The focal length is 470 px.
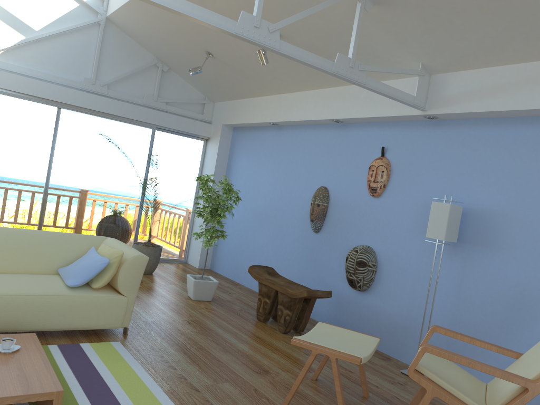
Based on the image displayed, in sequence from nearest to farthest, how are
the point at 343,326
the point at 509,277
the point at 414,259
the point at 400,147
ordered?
the point at 509,277 → the point at 414,259 → the point at 400,147 → the point at 343,326

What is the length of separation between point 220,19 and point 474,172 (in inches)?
94.4

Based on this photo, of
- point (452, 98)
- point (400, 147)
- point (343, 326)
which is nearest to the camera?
point (452, 98)

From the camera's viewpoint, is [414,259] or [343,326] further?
[343,326]

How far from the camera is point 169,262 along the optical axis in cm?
712

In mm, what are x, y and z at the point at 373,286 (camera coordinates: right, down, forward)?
(1008, 822, 4573)

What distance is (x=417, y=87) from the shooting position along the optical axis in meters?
4.01

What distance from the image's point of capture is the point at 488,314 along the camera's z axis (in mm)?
3625

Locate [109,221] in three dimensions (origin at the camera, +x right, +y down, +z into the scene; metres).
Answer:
(-2.25, 0.26, 6.59)

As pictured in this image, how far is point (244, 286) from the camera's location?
20.8 ft

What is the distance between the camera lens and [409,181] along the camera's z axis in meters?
4.38

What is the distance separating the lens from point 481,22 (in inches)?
129

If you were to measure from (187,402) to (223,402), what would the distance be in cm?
22

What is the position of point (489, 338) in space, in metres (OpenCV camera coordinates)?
(1.69, 1.04, 3.59)

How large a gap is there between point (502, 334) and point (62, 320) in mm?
3238

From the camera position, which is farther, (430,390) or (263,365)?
(263,365)

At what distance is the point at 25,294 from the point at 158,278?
2.74 m

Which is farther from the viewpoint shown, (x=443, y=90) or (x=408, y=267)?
(x=408, y=267)

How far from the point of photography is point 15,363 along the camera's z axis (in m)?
2.39

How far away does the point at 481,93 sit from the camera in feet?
12.1

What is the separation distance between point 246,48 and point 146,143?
2.32 metres

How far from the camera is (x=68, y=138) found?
6.16 metres

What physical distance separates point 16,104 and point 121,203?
182 cm
